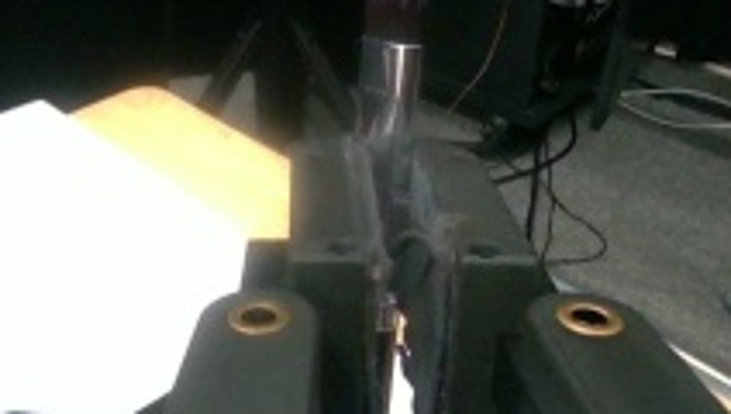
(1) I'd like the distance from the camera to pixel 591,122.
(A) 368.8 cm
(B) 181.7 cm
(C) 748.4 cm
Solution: (B)
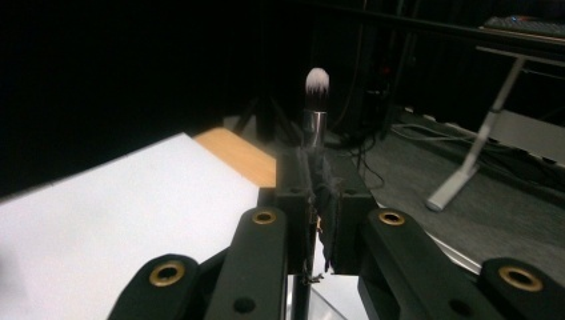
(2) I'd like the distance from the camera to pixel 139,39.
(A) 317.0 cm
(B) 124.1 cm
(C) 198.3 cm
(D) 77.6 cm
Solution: (D)
